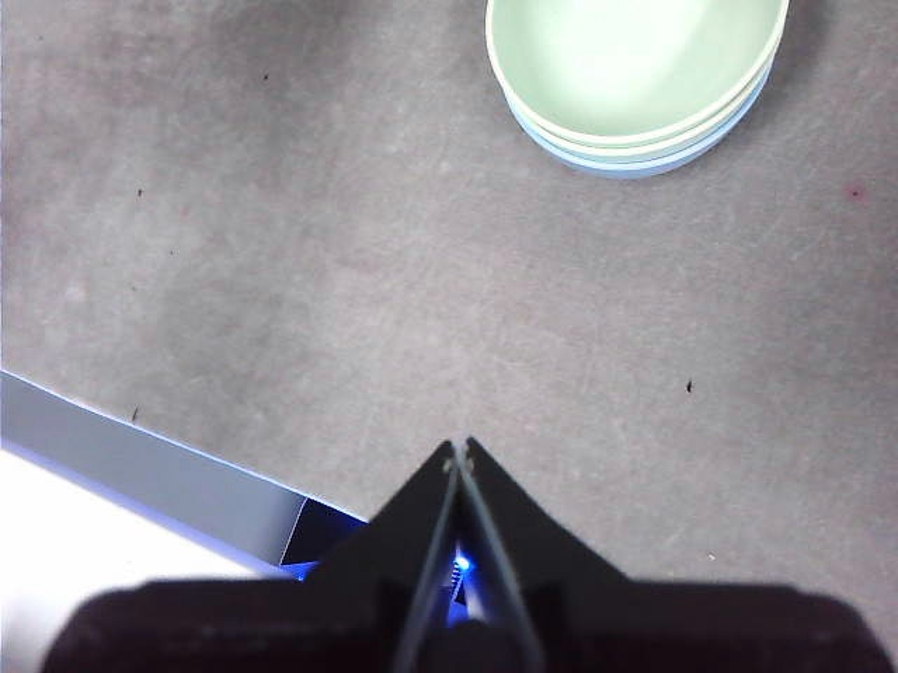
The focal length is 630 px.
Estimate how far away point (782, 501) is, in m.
0.318
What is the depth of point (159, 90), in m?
0.469
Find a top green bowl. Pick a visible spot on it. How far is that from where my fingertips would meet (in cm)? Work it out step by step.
Where the fingertips would meet: at (459, 456), depth ~ 13.4 cm
Top green bowl: at (609, 73), depth ~ 38.1 cm
Forward = object depth - fingertip depth = 38.1 - 13.4 = 24.7 cm
Right of the fingertips ~ 9.0 cm
Down from the fingertips ~ -18.3 cm
Straight-line distance = sqrt(forward**2 + right**2 + down**2) = sqrt(24.7**2 + 9.0**2 + (-18.3)**2) = 32.0 cm
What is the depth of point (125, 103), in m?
0.475
